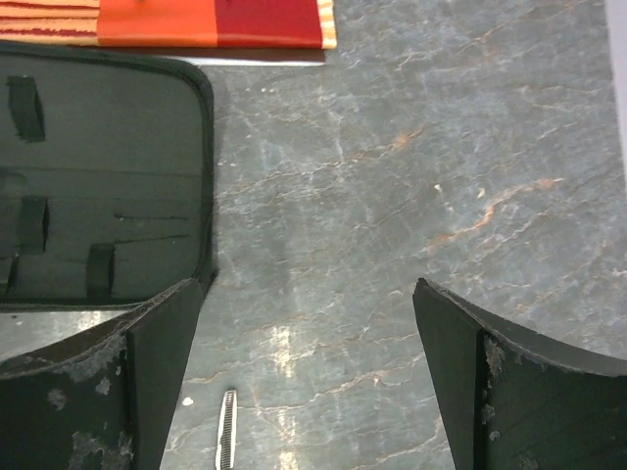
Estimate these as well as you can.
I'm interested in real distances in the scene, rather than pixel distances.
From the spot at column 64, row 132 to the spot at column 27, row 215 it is 7 centimetres.
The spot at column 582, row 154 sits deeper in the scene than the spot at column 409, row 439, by 7 centimetres.
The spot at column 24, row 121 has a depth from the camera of 27 centimetres.
